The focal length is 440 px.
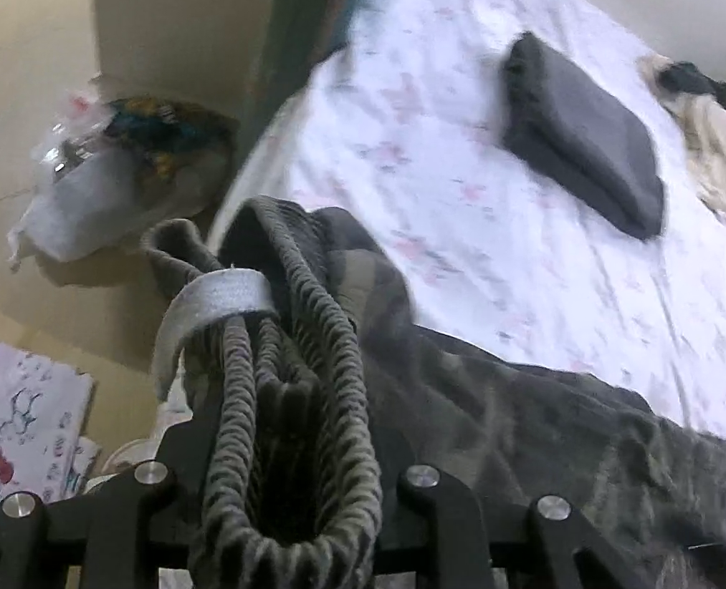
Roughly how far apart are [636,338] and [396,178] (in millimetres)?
326

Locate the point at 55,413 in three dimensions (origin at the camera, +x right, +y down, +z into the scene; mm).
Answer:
(-377, 156, 441)

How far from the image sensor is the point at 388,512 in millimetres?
77

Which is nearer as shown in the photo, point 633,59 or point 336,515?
point 336,515

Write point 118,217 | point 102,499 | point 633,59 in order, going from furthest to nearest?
point 633,59, point 118,217, point 102,499

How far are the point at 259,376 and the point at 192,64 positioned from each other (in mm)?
721

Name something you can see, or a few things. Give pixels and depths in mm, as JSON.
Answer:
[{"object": "camouflage pants", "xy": [555, 429], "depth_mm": 304}, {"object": "floral bed sheet", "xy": [498, 250], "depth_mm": 382}]

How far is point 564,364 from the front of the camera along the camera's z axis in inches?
14.22

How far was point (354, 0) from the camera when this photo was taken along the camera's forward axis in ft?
1.137

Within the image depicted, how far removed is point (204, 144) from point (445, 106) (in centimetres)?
45.1

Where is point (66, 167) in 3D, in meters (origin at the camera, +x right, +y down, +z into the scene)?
(-0.498, -0.220, 0.606)

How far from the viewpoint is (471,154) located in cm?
42.6

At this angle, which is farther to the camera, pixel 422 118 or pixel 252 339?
pixel 422 118

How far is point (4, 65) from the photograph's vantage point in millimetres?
743

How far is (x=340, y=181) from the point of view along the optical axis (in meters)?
0.332

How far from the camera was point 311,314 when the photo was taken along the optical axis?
0.116m

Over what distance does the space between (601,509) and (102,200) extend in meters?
0.779

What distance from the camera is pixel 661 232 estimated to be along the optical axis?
1.747 feet
